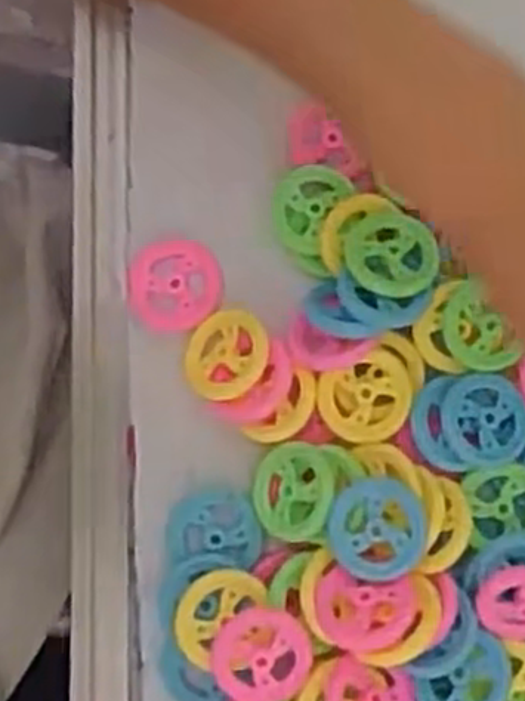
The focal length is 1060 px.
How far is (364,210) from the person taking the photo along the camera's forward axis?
1.115ft

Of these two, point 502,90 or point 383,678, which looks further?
point 383,678

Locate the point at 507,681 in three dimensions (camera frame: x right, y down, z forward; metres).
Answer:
(0.075, 0.100, 0.333)

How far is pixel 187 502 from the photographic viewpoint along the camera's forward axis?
1.162 feet

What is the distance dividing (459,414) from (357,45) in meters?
0.12

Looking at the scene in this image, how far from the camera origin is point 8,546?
1.409ft

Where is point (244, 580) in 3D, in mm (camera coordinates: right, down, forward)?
(-5, 70, 340)

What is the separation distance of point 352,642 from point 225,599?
1.67 inches

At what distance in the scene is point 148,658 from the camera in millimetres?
354

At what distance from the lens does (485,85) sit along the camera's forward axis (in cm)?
27.2

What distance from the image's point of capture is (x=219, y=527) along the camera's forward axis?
0.35m

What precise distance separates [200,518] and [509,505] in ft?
0.32

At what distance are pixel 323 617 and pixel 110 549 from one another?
0.18m

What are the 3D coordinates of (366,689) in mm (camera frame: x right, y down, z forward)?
(32, 100, 332)

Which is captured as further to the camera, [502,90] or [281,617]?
[281,617]

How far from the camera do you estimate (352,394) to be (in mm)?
339

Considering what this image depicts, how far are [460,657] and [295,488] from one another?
0.232 feet

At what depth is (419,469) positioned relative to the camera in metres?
0.34

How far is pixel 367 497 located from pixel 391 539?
0.046ft

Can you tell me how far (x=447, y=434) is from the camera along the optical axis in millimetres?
336

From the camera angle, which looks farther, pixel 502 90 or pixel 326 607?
pixel 326 607
